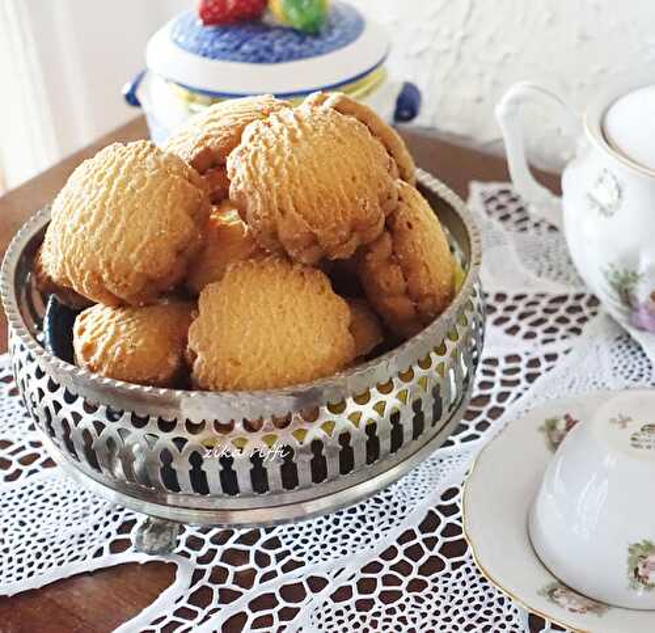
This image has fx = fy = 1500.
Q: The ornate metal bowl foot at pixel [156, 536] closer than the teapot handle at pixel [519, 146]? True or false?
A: true
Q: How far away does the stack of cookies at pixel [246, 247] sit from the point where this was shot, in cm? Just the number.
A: 53.9
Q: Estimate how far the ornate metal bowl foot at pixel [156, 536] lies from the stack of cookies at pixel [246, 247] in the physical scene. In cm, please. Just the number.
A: 11.6
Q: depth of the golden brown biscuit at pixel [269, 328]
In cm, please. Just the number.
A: 51.7
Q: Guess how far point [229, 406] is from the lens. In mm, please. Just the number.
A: 505
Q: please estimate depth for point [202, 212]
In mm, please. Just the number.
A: 532
